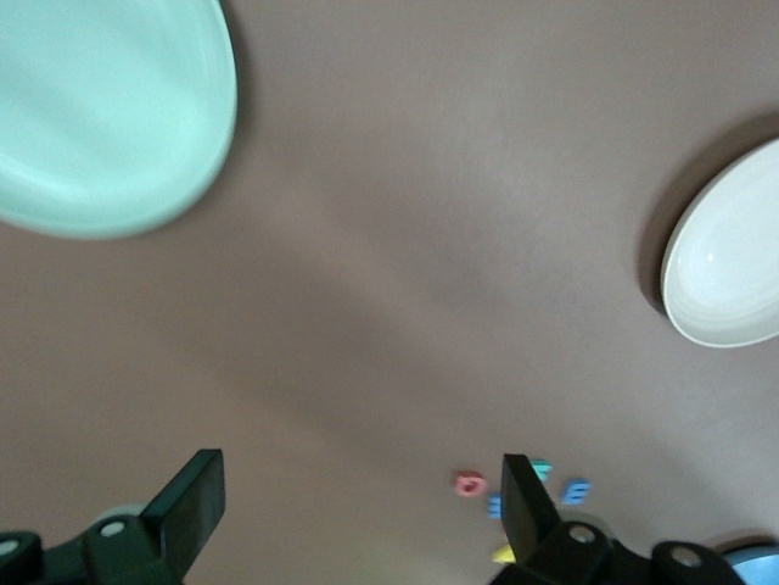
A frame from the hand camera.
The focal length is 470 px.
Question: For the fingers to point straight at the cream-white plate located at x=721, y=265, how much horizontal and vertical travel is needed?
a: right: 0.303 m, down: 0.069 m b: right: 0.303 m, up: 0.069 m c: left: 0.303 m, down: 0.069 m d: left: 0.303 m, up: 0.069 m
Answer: b

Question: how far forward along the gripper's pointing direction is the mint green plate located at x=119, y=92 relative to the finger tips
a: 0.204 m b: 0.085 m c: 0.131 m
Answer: c

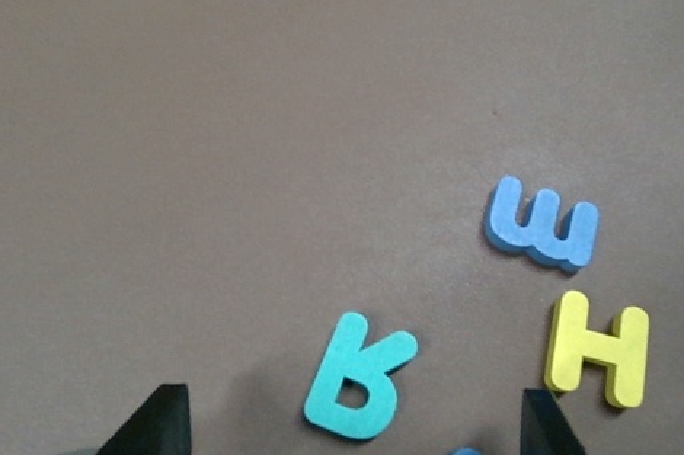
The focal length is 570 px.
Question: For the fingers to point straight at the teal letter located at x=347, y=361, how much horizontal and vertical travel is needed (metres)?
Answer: left: 0.003 m, up: 0.015 m

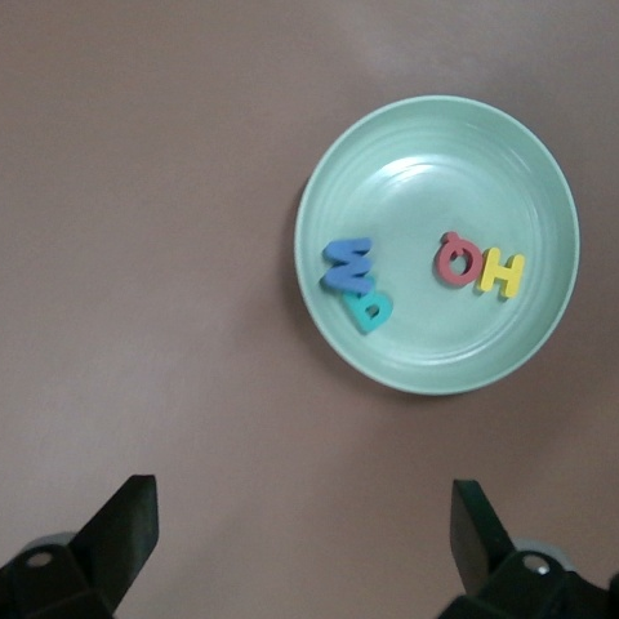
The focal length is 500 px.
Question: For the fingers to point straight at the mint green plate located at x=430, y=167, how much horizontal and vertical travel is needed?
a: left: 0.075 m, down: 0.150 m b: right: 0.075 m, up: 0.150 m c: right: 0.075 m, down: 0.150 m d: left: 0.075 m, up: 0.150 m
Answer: b

